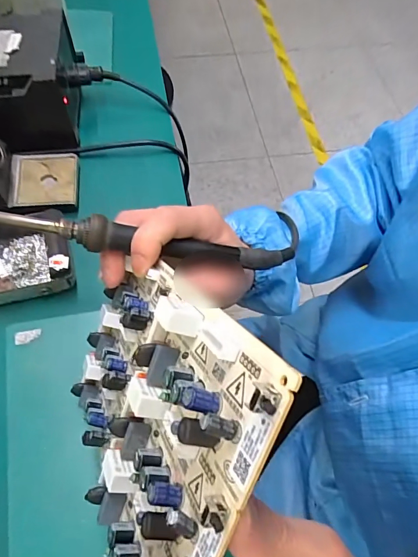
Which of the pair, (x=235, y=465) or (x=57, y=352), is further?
(x=57, y=352)

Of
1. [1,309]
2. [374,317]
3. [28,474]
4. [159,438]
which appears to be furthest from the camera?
[374,317]

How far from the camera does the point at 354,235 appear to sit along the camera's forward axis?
360 mm

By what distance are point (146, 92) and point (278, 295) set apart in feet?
1.042

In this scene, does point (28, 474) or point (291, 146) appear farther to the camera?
point (291, 146)

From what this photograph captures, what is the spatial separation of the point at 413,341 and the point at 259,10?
2028 mm

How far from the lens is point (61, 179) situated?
0.402m

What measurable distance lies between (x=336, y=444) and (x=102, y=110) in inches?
17.99

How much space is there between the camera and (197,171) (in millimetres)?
1379

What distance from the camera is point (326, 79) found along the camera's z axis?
1648mm

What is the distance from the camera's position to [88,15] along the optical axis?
56.2 centimetres

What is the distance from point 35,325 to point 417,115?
1.179 feet

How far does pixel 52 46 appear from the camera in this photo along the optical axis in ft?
1.229

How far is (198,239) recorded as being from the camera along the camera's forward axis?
0.251 meters

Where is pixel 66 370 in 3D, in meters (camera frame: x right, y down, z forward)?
(-0.130, 0.084, 0.329)

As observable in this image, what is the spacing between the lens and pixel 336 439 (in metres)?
0.323

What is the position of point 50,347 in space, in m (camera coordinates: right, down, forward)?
(-0.145, 0.063, 0.327)

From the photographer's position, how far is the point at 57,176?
405mm

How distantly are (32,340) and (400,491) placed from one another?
30.1 centimetres

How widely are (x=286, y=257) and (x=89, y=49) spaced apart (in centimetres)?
55.8

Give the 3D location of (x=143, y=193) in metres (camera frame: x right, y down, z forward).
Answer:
(-0.083, -0.105, 0.470)

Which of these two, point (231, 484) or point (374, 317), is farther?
point (374, 317)

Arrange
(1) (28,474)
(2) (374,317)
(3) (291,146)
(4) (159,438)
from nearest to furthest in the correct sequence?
(4) (159,438) < (1) (28,474) < (2) (374,317) < (3) (291,146)
